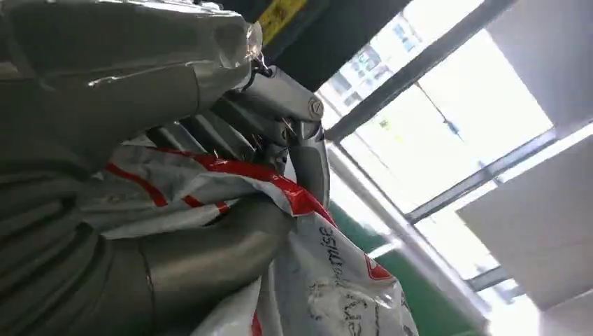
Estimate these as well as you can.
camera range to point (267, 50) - 29.0 cm.
